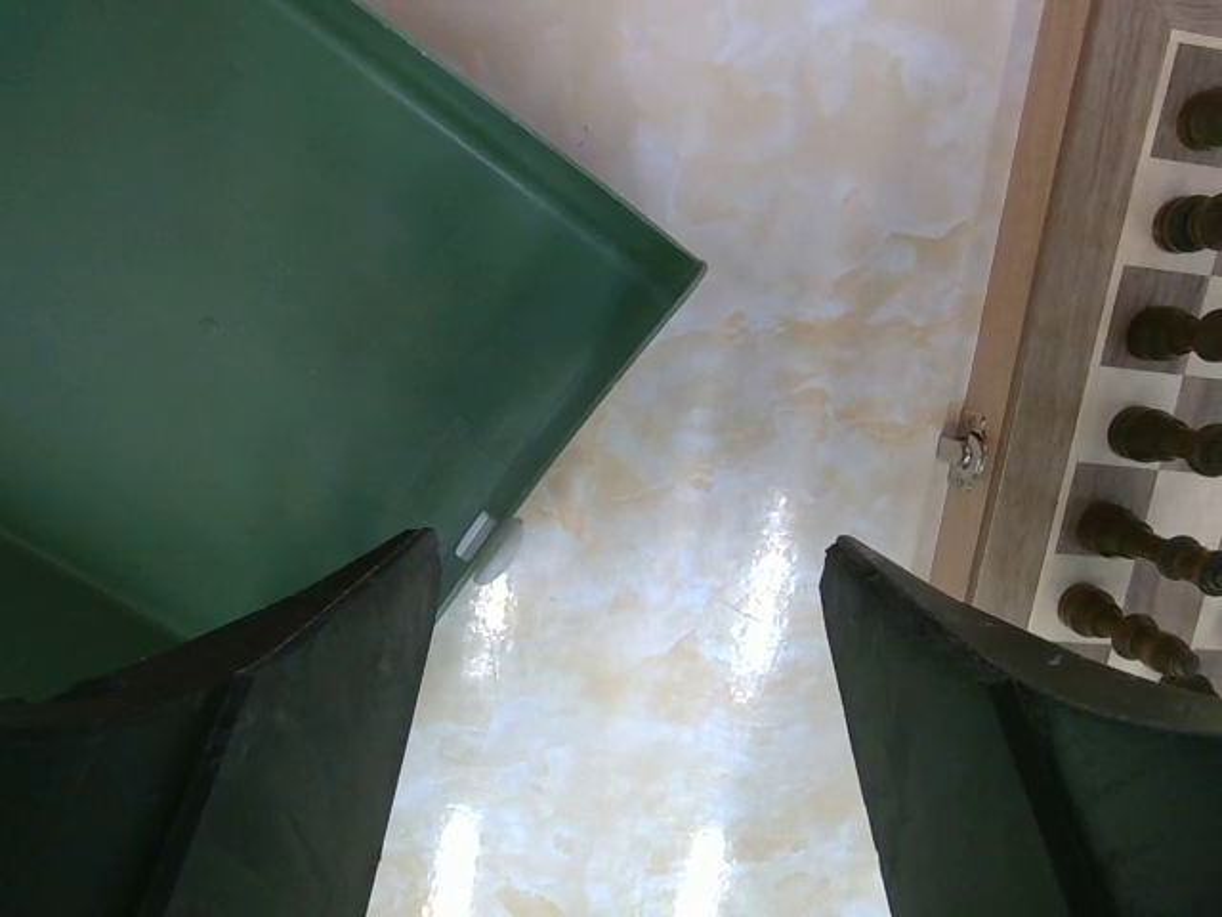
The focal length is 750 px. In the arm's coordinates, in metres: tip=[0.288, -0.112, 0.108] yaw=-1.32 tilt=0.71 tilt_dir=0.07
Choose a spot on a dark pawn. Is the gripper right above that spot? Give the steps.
Dark pawn: pixel (1142, 434)
Where the gripper would land: (583, 469)
Gap right in the image ≈ 0.168 m
Gap up in the image ≈ 0.013 m
Image right, in the arm's axes = (cos(yaw), sin(yaw)) = (cos(-1.32), sin(-1.32)) = (0.248, -0.969)
Image up, in the arm's axes = (-sin(yaw), cos(yaw)) = (0.969, 0.248)
Move = gap right × image right + gap up × image up = 0.168 × (0.248, -0.969) + 0.013 × (0.969, 0.248) = (0.054, -0.160) m
Goal = tip + move = (0.288, -0.112) + (0.054, -0.160) = (0.342, -0.272) m
Length of the move = √(0.054² + (-0.160)²) = 0.169 m
Lined up (within 0.02 m)? 0.169 ≥ 0.02, so no
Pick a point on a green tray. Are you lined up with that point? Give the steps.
Green tray: pixel (319, 306)
Where the gripper would land: (583, 469)
Gap right in the image ≈ -0.078 m
Gap up in the image ≈ 0.052 m
Image right, in the arm's axes = (cos(yaw), sin(yaw)) = (cos(-1.32), sin(-1.32)) = (0.248, -0.969)
Image up, in the arm's axes = (-sin(yaw), cos(yaw)) = (0.969, 0.248)
Move = gap right × image right + gap up × image up = -0.078 × (0.248, -0.969) + 0.052 × (0.969, 0.248) = (0.031, 0.088) m
Goal = tip + move = (0.288, -0.112) + (0.031, 0.088) = (0.319, -0.024) m
Length of the move = √(0.031² + 0.088²) = 0.093 m
Lined up (within 0.02 m)? 0.093 ≥ 0.02, so no
